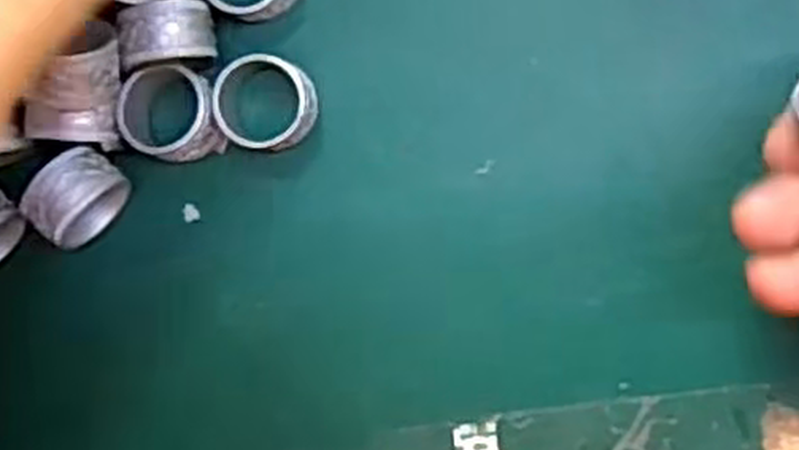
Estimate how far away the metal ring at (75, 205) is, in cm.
31.7
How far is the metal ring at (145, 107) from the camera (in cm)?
31.8
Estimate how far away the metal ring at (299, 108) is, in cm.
31.7
